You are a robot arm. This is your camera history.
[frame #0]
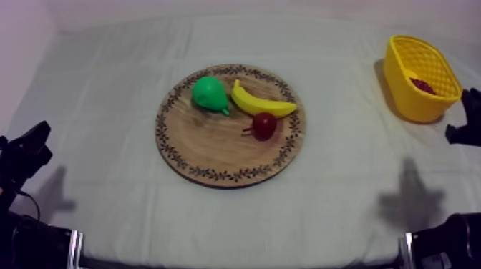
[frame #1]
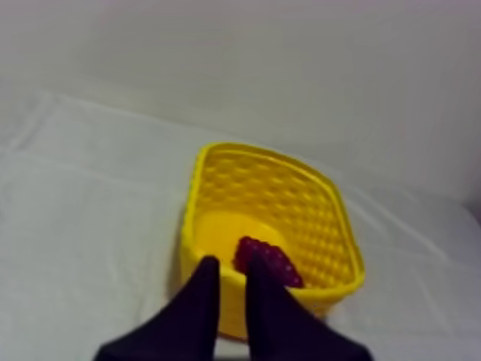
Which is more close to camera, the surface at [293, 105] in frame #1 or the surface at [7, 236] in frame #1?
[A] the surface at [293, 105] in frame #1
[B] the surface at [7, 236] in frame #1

[B] the surface at [7, 236] in frame #1

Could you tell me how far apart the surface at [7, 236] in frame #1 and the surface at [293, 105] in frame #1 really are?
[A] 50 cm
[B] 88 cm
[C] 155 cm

[A] 50 cm

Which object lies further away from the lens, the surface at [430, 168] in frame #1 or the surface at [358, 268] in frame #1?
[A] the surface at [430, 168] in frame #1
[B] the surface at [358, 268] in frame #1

[A] the surface at [430, 168] in frame #1

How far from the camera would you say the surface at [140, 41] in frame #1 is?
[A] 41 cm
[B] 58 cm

[B] 58 cm

